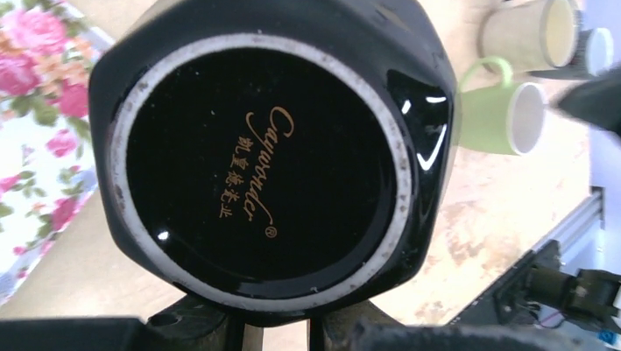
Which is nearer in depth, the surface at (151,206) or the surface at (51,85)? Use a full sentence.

Of the two, the surface at (151,206) and the surface at (51,85), the one nearest the camera is the surface at (151,206).

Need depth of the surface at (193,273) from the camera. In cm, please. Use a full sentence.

The camera is separated from the surface at (193,273) by 7.6 cm.

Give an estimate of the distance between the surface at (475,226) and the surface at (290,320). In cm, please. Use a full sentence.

The straight-line distance between the surface at (475,226) and the surface at (290,320) is 55.9 cm.

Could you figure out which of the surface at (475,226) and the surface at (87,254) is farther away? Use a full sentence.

Looking at the surface at (475,226) and the surface at (87,254), the one further back is the surface at (475,226).

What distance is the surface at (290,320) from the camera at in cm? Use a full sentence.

Looking through the camera, the surface at (290,320) is about 7.0 cm away.

